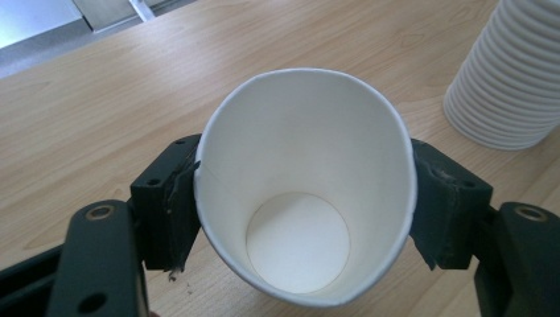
Operator: In this image, which is closer: point 497,208 or point 159,77?
Robot: Point 497,208, by the look of it.
Operator: How far from the camera would you say point 447,235 is?
Robot: The depth is 7.4 cm.
Operator: Find the distance between point 69,152 and the camera.
Robot: That's 22.8 cm.
Operator: Between point 178,180 and point 519,53, what's closest to the camera?
Robot: Point 178,180 is nearer the lens.
Operator: 8 cm: is point 194,245 farther than that from the camera?
Robot: Yes.
